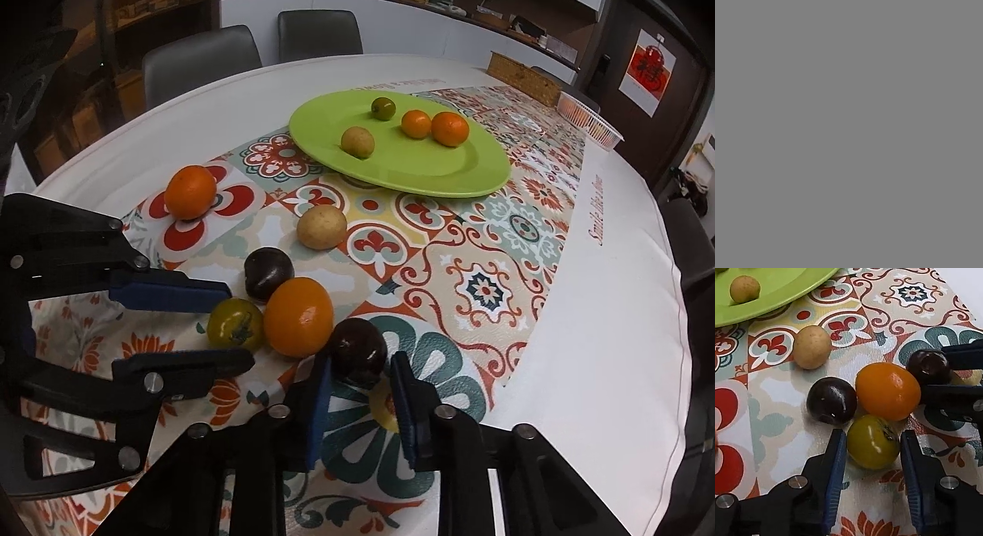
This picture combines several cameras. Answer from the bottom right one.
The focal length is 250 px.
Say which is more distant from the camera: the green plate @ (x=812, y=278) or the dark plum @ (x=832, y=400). The green plate lies farther out.
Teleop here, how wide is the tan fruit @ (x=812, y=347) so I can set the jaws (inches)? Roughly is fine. Maybe 1 in.
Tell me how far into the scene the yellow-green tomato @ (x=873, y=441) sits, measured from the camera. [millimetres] The depth is 115 mm.
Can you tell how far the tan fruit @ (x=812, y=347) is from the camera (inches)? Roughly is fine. Estimated at 6 in.
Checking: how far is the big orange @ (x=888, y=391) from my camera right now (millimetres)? It's roughly 130 mm from the lens.
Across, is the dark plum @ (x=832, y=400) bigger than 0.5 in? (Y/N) Y.
